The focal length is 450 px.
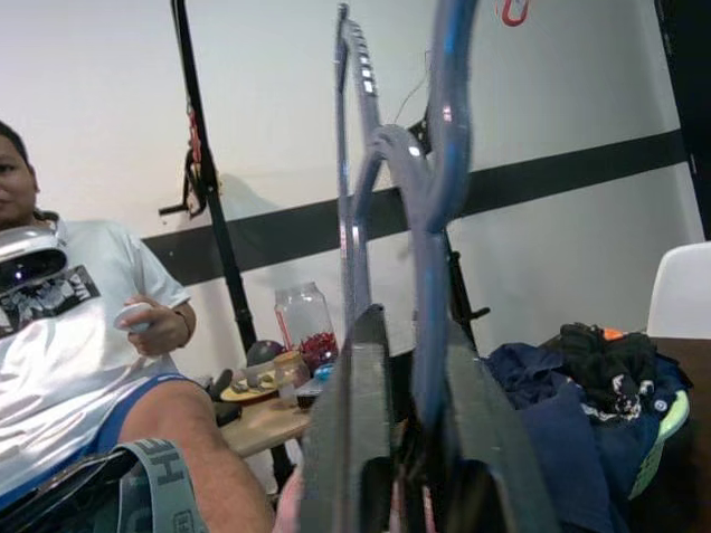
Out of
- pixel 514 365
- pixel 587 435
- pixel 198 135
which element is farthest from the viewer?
pixel 198 135

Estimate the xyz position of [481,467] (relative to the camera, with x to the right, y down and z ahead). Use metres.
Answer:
(0.018, 0.029, 0.065)

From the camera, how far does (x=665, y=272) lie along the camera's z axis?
1369 millimetres

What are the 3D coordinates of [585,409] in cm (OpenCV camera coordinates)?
(22.6, 14.0, 44.5)

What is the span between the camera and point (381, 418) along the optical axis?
0.068m

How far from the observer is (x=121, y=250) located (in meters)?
0.974

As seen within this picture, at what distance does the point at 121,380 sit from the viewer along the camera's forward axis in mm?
871

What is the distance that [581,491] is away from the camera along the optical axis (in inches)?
14.36

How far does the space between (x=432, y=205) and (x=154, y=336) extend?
2.954ft

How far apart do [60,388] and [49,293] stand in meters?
0.188

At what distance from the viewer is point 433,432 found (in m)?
0.074

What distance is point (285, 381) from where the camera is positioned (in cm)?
103.6

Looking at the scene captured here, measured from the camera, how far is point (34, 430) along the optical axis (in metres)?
0.789

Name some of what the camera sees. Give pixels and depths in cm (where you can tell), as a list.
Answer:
- person (64, 335): 87.1 cm
- hanger (432, 168)

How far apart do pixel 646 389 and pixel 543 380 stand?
11.6cm

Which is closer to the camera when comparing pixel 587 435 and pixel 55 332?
pixel 587 435

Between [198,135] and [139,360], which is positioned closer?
[139,360]

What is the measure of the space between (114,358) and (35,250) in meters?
0.257
